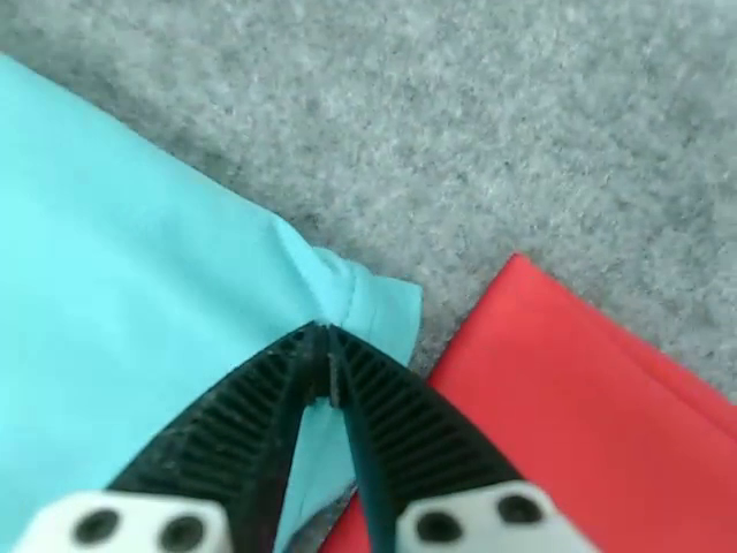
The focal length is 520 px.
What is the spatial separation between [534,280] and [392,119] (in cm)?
5.3

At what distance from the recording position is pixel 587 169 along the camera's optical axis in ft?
0.43

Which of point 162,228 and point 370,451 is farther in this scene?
point 162,228

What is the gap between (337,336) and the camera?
12.3cm

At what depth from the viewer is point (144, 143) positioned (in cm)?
11.3

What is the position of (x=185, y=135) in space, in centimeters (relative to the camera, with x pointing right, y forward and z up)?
(-4.0, 11.9, 3.0)

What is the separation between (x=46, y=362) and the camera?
0.12 m

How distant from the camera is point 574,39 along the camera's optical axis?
0.406 feet

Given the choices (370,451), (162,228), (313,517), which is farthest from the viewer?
(313,517)

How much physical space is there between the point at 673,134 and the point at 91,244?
14.2 cm

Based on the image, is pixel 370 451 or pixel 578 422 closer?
pixel 370 451

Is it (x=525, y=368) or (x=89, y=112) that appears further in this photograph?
(x=525, y=368)

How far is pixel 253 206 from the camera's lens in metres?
0.12

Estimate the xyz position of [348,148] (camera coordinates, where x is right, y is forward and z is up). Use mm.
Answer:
(-3, 124, 29)

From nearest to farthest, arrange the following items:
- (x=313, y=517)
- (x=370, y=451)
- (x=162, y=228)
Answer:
(x=370, y=451) → (x=162, y=228) → (x=313, y=517)

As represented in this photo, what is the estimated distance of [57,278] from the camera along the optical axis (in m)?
0.12

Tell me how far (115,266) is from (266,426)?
0.170ft

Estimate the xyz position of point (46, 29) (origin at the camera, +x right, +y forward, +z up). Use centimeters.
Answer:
(-6.7, 11.0, 5.1)

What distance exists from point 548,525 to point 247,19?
11.2 cm

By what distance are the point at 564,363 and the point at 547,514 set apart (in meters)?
0.06

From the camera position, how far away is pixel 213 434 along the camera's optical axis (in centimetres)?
9.3

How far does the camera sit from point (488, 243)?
0.13m

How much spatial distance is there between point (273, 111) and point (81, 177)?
0.143 ft
